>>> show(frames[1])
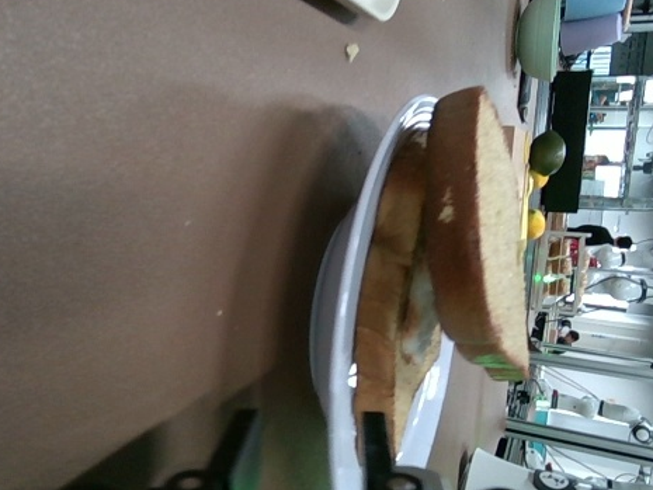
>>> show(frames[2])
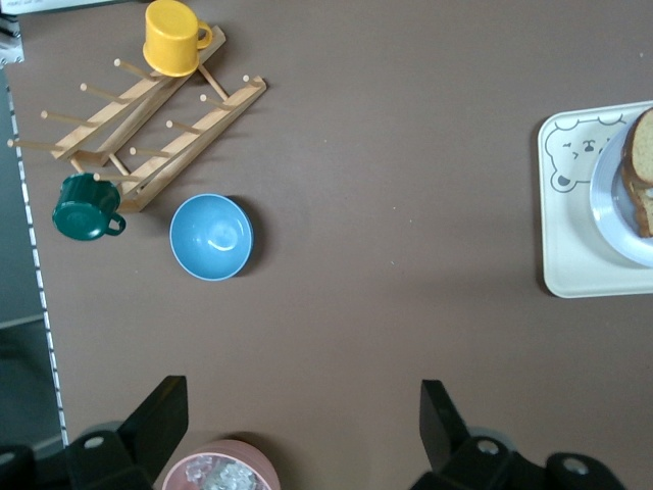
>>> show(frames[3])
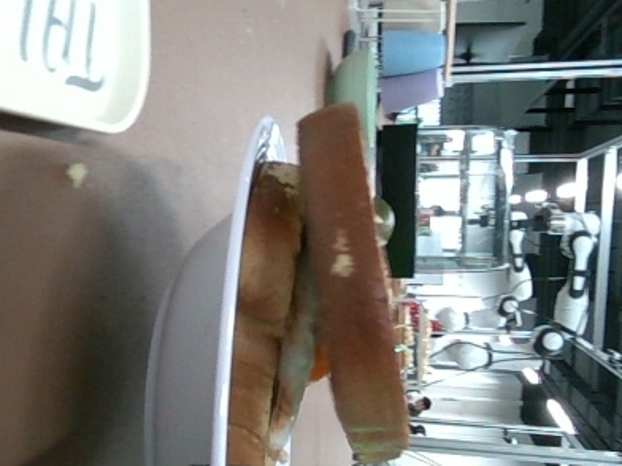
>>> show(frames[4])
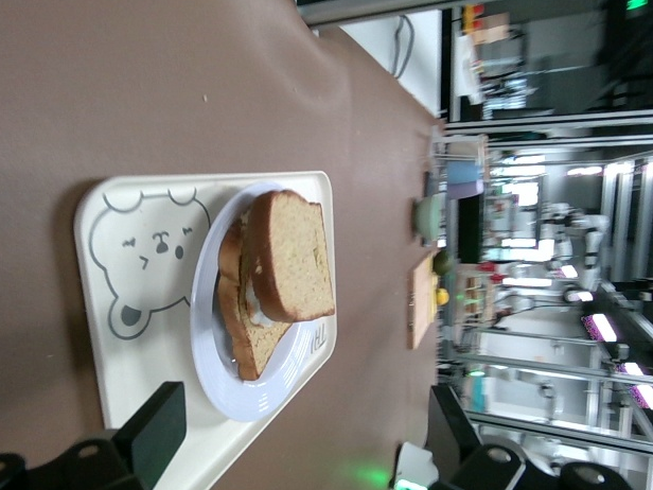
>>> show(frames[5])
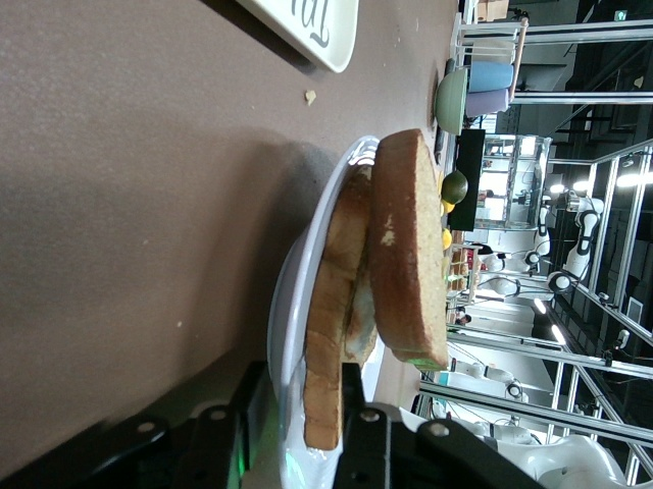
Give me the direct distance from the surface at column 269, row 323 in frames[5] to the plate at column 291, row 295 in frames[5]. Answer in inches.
about 1.3 inches
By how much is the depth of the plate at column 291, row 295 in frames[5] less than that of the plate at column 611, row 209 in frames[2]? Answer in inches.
15.5 inches
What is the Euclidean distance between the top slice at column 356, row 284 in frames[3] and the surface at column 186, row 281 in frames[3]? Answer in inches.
about 2.2 inches
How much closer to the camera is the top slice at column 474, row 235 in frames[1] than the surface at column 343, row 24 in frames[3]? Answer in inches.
32.1 inches
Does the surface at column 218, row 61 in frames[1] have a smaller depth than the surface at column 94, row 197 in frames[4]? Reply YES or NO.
YES
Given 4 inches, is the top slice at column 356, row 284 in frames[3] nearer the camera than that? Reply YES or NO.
NO
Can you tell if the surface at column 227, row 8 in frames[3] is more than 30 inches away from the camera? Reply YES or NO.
NO
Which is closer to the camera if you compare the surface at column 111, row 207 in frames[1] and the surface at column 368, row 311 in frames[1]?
the surface at column 111, row 207 in frames[1]
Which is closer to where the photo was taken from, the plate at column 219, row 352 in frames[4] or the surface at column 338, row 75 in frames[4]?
the plate at column 219, row 352 in frames[4]
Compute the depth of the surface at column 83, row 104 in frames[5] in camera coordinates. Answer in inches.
about 3.7 inches
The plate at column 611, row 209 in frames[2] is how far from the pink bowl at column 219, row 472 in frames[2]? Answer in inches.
about 29.1 inches
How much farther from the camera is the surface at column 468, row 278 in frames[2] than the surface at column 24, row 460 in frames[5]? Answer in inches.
20.4 inches
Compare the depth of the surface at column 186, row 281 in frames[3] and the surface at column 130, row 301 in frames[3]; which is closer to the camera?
the surface at column 186, row 281 in frames[3]
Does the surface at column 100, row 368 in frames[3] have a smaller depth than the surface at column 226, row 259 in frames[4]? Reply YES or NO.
YES
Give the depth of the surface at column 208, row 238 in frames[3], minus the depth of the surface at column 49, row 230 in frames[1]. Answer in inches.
3.2 inches
